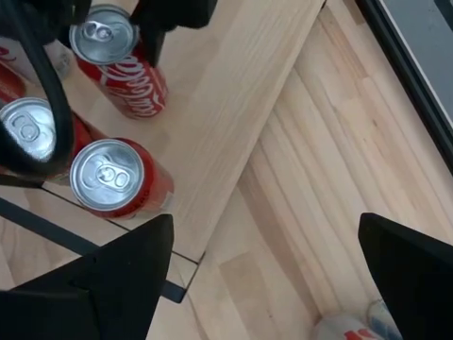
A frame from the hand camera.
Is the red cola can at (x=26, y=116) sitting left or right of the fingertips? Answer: The red cola can at (x=26, y=116)? left.
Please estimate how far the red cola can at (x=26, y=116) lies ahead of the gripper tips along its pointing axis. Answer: The red cola can at (x=26, y=116) is 13.6 cm ahead.
